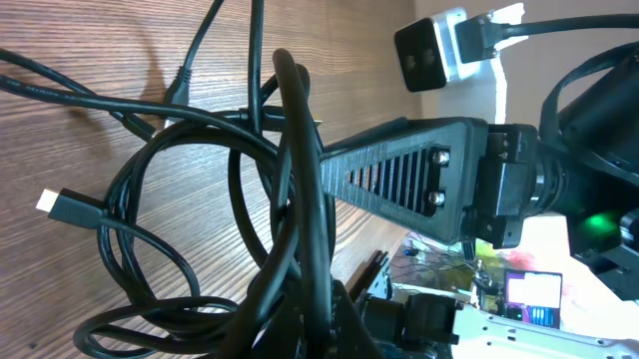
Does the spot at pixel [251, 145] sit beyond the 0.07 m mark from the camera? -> Yes
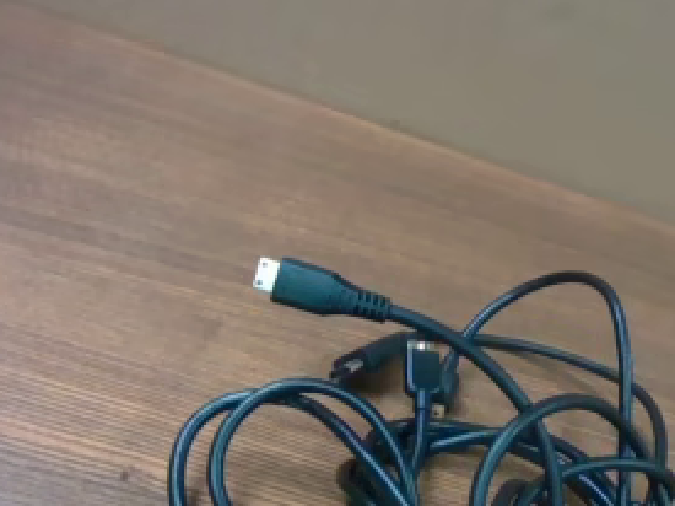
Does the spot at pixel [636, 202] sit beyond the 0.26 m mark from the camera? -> Yes
